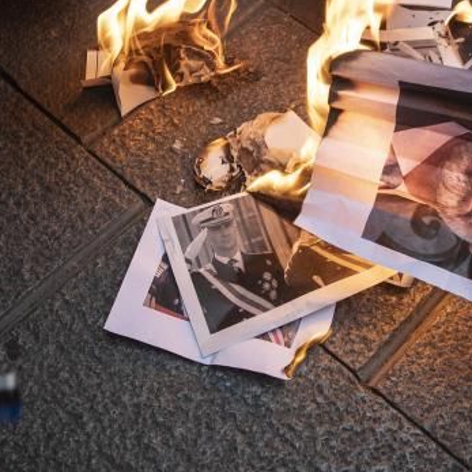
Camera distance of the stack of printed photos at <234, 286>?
89.4 cm
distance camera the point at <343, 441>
84.3 cm
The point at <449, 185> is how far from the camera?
86.3 cm
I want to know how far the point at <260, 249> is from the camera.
91.2 cm
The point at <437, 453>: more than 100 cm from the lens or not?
no
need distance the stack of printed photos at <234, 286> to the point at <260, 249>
4.1 cm
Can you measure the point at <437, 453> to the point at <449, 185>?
21.6 cm
